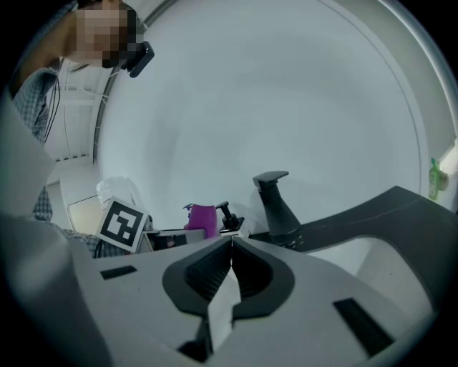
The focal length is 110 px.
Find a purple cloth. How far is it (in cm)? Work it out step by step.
Pixel: (202, 218)
Edges: (189, 220), (216, 222)
Size in the image = √((216 − 189)² + (222 − 220)²) = 27 px
True size ≈ 6.1 cm
Depth = focal length × true size / size in the image = 110 × 6.1 / 27 = 24.9 cm
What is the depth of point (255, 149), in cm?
28.1
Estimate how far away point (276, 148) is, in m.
0.260
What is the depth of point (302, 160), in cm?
24.2
